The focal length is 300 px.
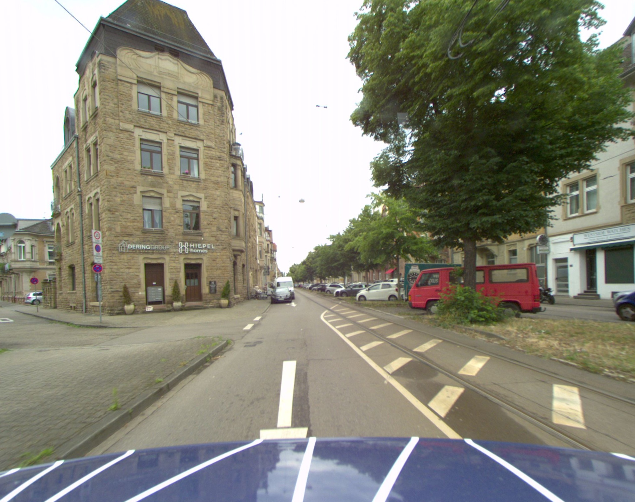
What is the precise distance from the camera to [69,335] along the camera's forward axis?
11.7m

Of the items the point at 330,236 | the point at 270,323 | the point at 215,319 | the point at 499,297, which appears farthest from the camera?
the point at 330,236

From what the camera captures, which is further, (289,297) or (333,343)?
(289,297)

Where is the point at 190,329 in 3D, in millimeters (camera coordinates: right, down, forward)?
(-5400, 3312, 12374)

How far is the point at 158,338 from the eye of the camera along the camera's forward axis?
10.2m

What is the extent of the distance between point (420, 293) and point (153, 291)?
51.1 feet

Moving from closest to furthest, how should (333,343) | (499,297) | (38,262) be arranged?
1. (333,343)
2. (499,297)
3. (38,262)

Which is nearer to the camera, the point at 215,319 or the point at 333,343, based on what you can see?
the point at 333,343

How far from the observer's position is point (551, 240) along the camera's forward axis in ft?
69.5

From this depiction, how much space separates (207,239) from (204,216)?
4.90ft

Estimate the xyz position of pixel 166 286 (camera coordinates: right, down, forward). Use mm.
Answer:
(-9481, 2283, 18576)

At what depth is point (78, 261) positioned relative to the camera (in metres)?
20.6

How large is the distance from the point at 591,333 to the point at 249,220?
30.3m

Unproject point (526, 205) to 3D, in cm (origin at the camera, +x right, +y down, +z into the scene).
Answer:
(626, -130, 944)

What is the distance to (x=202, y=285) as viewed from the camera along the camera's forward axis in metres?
19.9

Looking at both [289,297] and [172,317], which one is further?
[289,297]

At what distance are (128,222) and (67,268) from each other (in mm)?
9609

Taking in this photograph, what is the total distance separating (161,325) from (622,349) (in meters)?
15.8

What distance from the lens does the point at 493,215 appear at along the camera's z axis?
29.8ft

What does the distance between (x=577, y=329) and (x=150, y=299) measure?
20105 mm

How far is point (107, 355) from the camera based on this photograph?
748 cm

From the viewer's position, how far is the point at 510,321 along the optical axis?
344 inches

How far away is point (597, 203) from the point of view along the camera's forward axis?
1894 cm
